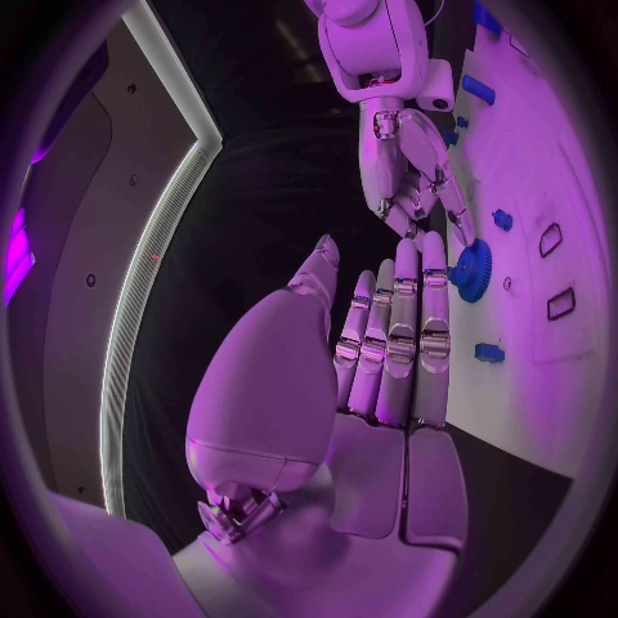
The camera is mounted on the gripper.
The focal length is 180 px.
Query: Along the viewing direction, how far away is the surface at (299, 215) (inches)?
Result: 31.3 in.
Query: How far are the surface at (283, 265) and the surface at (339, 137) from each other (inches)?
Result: 29.9 in.
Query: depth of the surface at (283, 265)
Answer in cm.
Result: 75.0 cm.
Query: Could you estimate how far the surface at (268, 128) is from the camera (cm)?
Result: 114.8 cm.
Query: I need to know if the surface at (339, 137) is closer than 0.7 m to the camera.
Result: No.
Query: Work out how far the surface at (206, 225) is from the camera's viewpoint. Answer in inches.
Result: 39.7 in.
